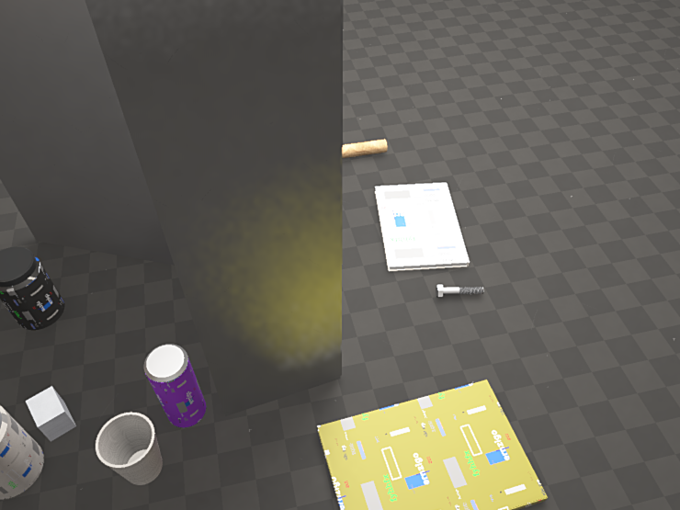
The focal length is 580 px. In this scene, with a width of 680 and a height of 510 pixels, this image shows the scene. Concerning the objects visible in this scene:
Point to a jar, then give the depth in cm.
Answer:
(24,288), 81.5 cm

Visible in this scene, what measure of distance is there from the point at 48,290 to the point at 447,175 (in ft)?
2.368

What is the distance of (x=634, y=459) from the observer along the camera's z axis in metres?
0.757

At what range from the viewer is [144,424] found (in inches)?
28.06

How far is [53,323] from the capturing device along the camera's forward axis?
888mm

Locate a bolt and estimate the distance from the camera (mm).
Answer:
(457,290), 920 mm

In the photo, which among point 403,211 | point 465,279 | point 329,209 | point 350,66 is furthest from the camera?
point 350,66

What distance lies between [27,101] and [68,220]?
231mm

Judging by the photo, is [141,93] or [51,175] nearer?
[141,93]

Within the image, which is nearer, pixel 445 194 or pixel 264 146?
pixel 264 146

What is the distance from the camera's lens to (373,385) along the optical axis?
826 mm

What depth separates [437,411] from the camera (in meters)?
0.788

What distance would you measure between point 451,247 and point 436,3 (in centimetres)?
89.5

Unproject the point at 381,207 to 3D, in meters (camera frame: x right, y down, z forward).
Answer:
(0.075, -0.086, 1.047)

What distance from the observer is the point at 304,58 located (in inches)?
17.44

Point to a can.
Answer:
[175, 385]

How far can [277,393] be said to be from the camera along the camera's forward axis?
2.624 feet

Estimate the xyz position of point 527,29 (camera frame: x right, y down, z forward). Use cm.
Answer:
(47.2, -56.8, 148.3)

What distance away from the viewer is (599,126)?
4.005ft

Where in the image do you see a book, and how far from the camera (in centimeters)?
(420, 227), 101.4 centimeters

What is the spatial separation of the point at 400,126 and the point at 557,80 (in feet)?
1.325
